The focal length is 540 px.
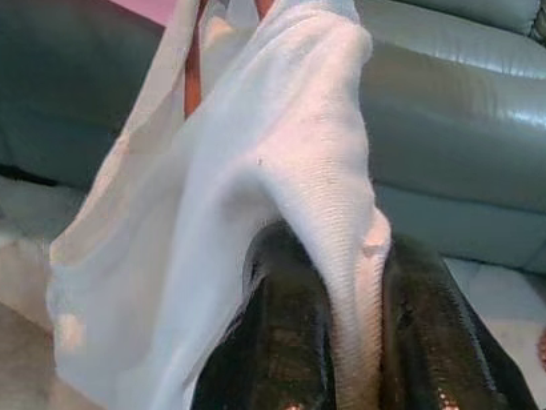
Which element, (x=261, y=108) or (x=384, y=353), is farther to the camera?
(x=261, y=108)

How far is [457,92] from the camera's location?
874mm

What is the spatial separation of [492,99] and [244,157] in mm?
878

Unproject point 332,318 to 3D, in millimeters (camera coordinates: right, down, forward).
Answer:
(8, 15, 71)

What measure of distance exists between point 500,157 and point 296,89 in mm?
880

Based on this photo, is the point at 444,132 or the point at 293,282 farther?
the point at 444,132

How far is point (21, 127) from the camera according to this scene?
985mm

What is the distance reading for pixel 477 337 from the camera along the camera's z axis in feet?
0.21

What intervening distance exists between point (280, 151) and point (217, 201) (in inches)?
0.90

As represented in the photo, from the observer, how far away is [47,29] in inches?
33.20

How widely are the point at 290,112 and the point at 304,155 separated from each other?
0.58 inches

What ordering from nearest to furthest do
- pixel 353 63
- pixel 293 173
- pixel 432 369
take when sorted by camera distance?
pixel 432 369 < pixel 293 173 < pixel 353 63

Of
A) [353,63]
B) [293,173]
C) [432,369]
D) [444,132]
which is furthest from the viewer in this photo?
[444,132]

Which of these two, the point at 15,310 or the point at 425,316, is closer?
the point at 425,316

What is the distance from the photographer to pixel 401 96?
2.861ft

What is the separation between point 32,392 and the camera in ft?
2.73

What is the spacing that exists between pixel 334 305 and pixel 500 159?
91.0cm

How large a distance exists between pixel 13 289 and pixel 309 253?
0.98 metres

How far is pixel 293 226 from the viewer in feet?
0.26

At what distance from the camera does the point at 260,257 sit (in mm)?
75

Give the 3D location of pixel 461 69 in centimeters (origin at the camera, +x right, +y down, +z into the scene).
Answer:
(32.0, -23.0, 89.9)

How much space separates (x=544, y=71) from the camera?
98.9cm

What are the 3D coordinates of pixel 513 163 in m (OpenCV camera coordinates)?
(0.410, -0.072, 0.895)
